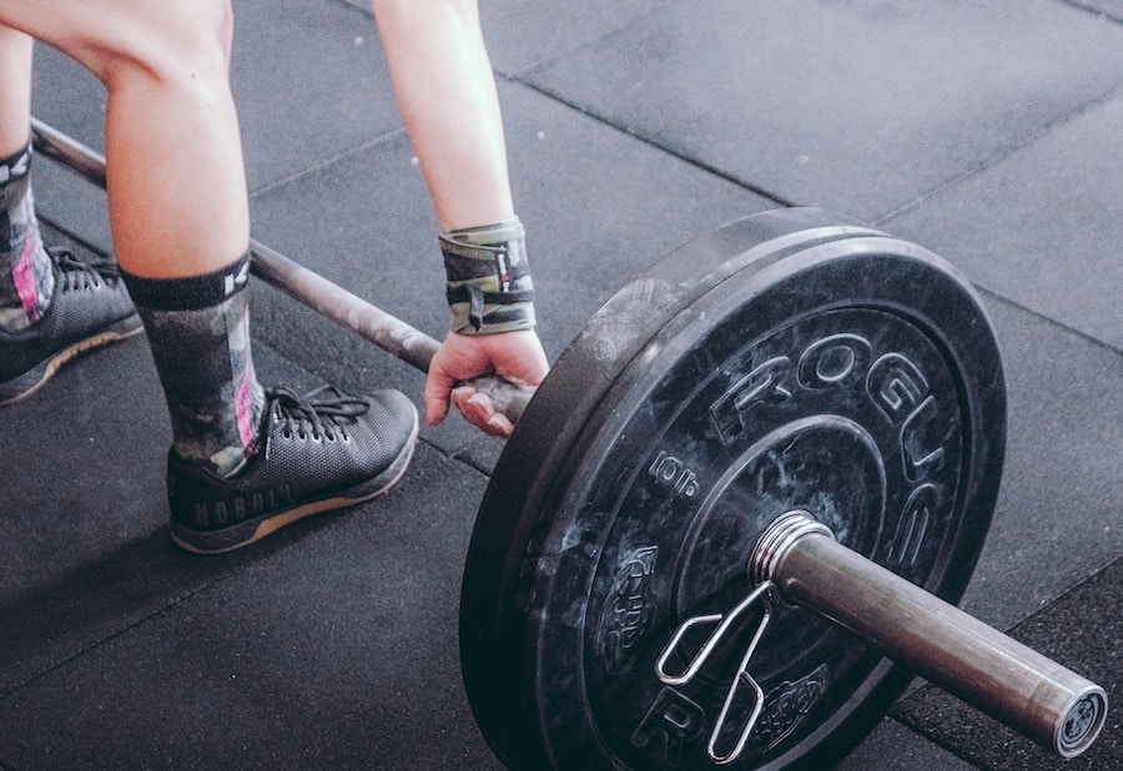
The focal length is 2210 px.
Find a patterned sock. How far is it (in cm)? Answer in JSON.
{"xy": [205, 362], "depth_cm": 207.0}
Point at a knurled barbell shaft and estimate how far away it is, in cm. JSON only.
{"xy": [305, 286], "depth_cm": 219.8}
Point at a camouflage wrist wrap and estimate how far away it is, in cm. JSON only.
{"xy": [488, 278], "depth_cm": 188.4}
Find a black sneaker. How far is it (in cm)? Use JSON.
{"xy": [295, 467], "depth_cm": 223.6}
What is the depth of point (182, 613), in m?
2.193
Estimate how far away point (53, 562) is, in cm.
225.1
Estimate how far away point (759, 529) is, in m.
1.753
